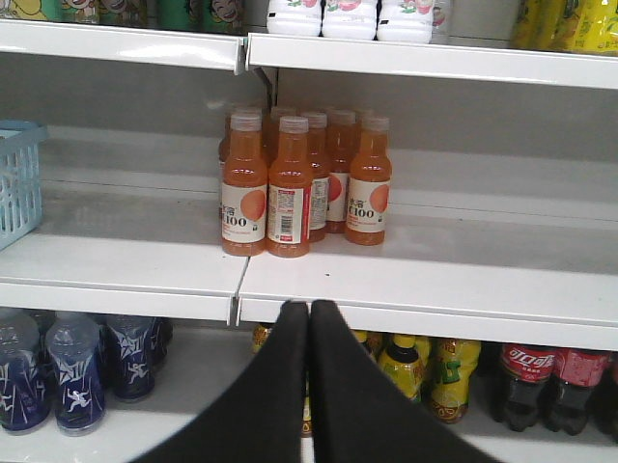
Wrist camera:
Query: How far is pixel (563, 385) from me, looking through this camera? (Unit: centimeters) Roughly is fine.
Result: 77 centimeters.
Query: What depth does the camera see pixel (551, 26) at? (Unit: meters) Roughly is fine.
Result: Roughly 0.64 meters.
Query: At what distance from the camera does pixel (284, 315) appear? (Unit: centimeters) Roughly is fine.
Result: I'd estimate 11 centimeters.
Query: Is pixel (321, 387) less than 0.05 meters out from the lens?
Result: no
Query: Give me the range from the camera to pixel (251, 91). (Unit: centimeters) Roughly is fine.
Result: Close to 83 centimeters.
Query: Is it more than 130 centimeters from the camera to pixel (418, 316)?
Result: no
